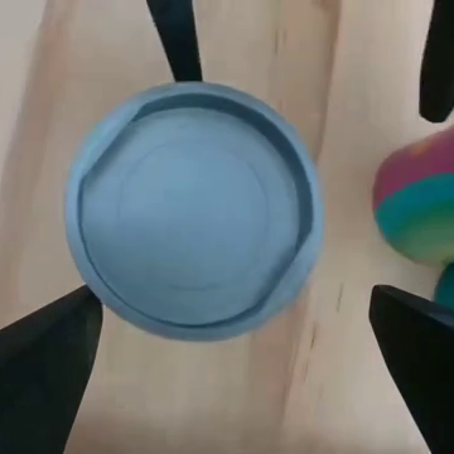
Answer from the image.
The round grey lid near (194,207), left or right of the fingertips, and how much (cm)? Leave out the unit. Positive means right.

-1.3

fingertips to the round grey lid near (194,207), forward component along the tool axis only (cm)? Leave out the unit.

0.5

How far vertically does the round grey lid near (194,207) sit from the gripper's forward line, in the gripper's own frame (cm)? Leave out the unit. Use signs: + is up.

2.4

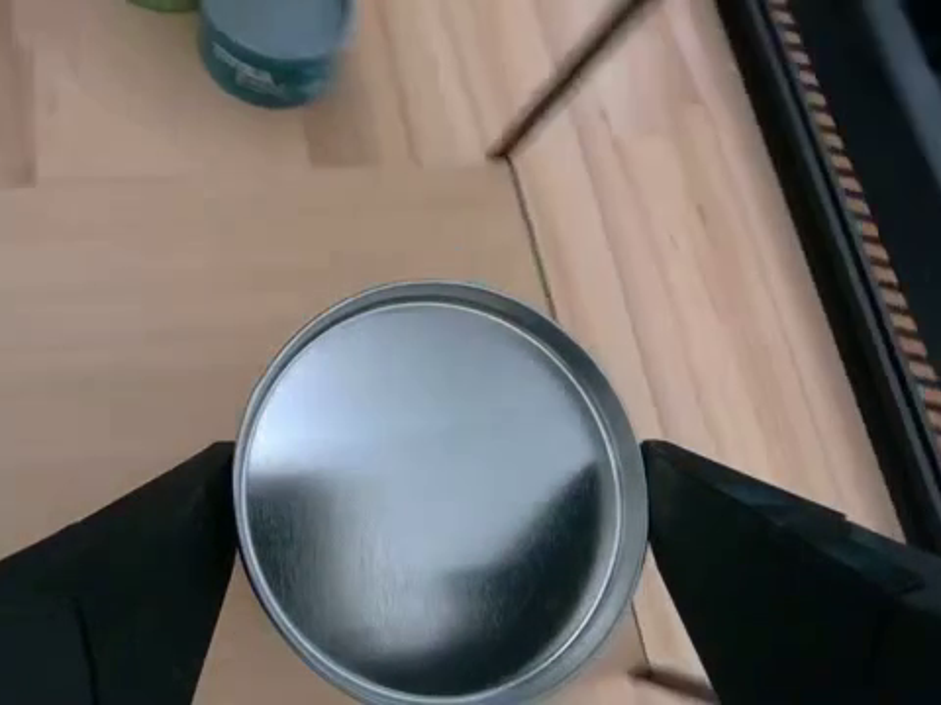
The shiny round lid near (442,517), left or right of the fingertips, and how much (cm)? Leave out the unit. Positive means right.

-0.2

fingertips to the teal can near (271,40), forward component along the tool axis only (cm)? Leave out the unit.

19.6

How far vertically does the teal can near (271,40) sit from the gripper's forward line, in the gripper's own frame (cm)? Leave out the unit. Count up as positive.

8.7

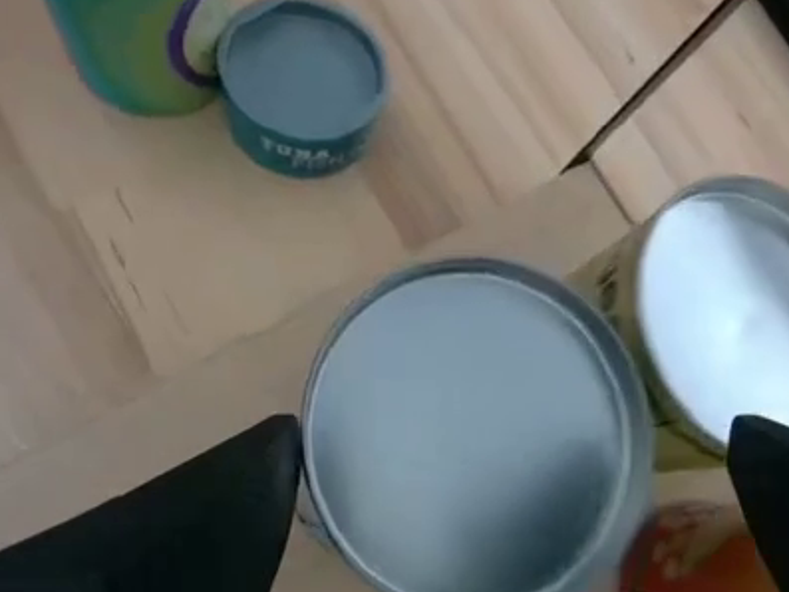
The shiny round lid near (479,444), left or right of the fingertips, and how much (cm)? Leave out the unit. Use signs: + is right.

-0.8

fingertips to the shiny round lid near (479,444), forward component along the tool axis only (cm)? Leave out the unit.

0.9

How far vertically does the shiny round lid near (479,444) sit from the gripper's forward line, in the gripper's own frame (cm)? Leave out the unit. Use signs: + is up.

-0.6

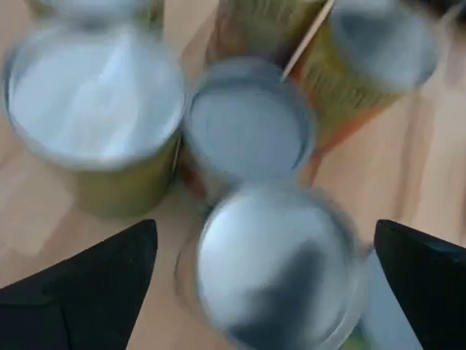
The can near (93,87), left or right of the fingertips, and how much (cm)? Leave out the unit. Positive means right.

-6.6

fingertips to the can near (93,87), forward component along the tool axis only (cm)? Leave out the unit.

2.6

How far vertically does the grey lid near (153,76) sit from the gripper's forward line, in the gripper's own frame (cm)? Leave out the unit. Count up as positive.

4.9

